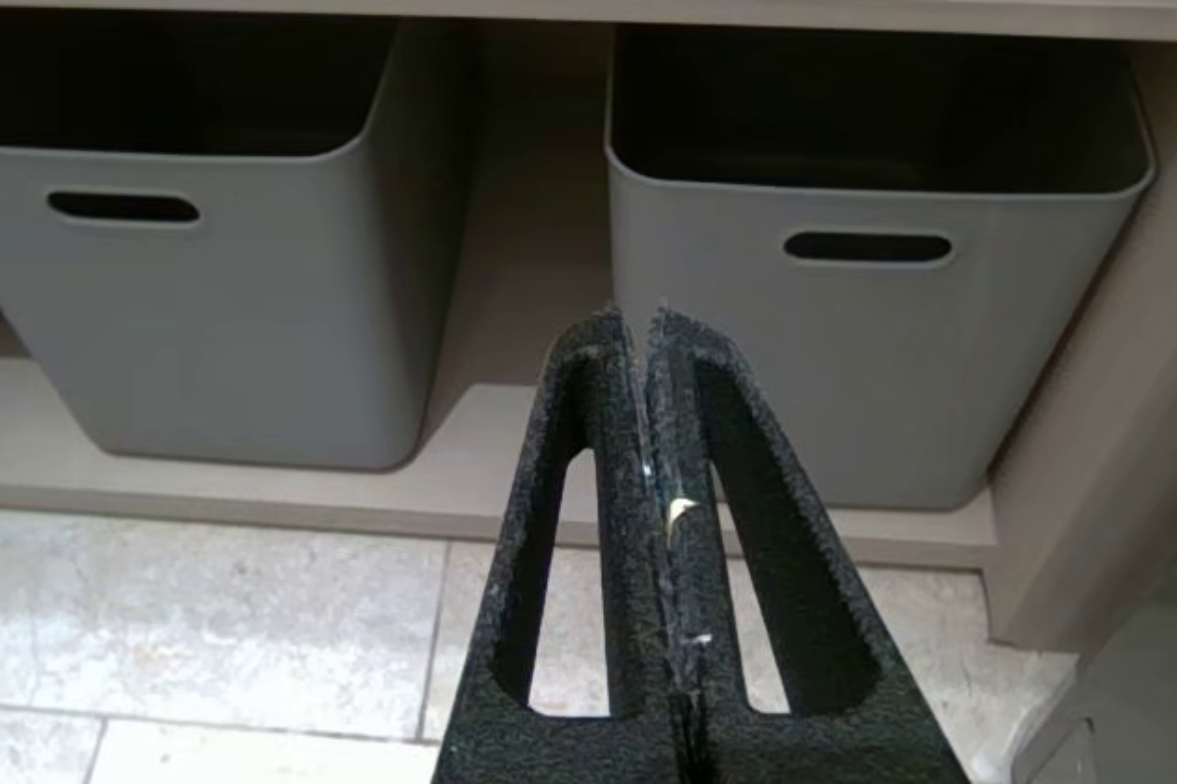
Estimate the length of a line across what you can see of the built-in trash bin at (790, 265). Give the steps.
Actual size ≈ 23.1 cm
Edges: (612, 258), (1091, 278)
Size in the image = √((1091 − 612)² + (278 − 258)²) = 479 px
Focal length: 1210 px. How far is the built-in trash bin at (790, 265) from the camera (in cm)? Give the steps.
Depth = focal length × actual size / size in the image = 1210 × 23.1 / 479 = 58.4 cm
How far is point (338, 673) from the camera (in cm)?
77.1
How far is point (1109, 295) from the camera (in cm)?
59.8
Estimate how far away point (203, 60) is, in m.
0.868
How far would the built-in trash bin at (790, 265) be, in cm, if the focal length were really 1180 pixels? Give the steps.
Depth = focal length × actual size / size in the image = 1180 × 23.1 / 479 = 56.9 cm
